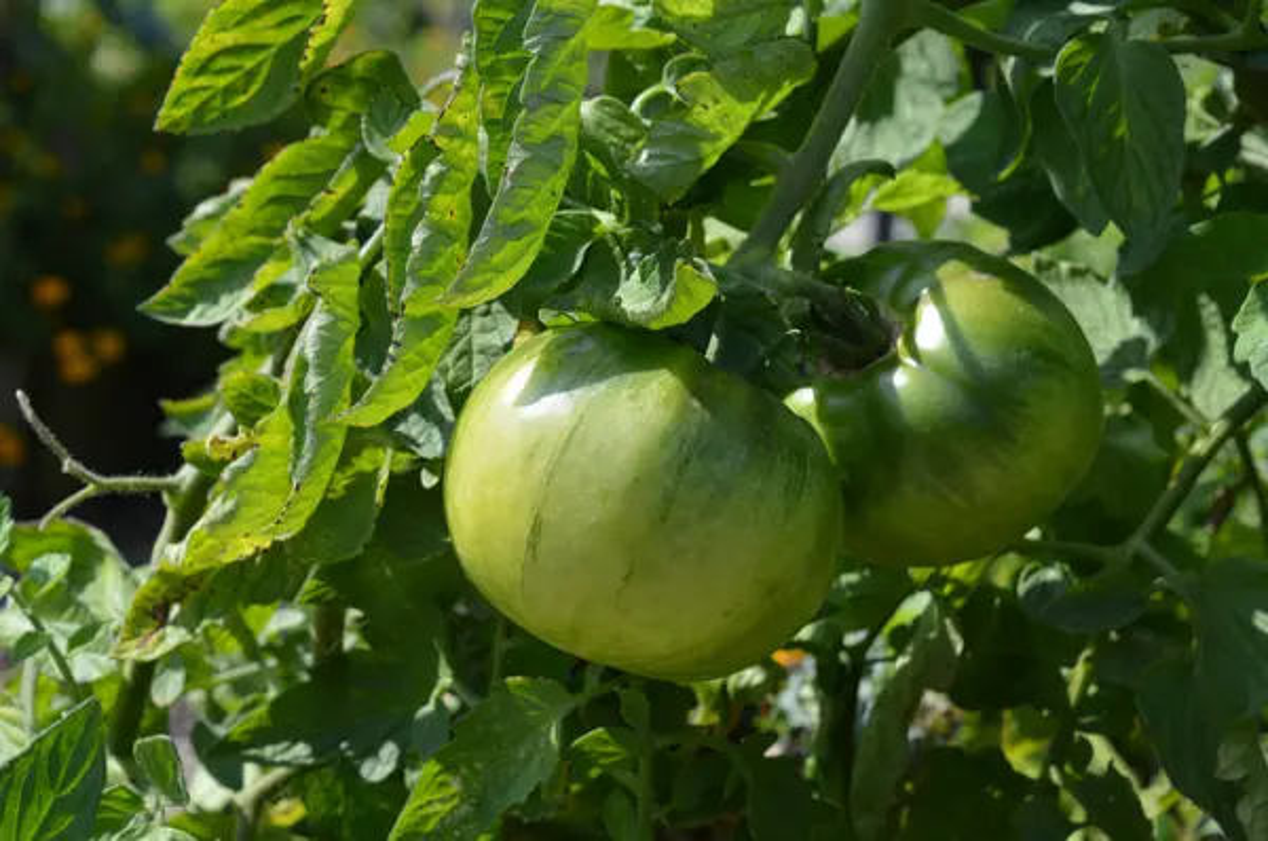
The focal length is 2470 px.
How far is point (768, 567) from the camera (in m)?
0.492
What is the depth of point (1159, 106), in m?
0.576
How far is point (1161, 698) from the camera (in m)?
0.607
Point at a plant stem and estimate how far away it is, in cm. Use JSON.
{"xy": [85, 474], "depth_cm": 62.2}
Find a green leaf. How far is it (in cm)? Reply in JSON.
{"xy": [427, 256], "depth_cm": 49.5}
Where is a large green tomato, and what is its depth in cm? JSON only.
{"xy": [639, 506], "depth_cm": 48.4}
